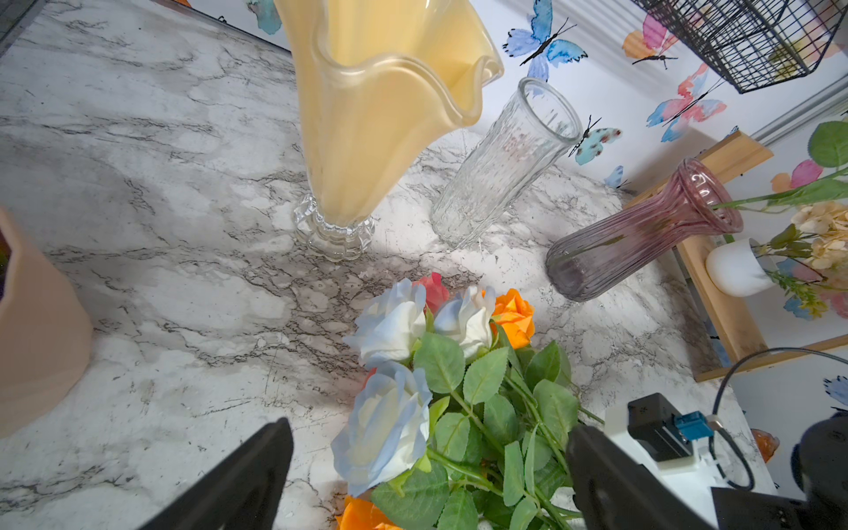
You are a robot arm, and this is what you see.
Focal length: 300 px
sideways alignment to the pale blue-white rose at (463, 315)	Right by 28mm
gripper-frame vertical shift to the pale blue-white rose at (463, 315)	Down by 45mm
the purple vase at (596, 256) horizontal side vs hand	Right
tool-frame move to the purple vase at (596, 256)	Right by 232mm; down by 81mm; forward by 310mm
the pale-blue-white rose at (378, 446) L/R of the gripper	Left
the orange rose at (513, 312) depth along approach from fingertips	180mm
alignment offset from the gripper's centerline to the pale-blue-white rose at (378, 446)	Left by 29mm; down by 75mm
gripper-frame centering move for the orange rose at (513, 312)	Right by 84mm; down by 78mm
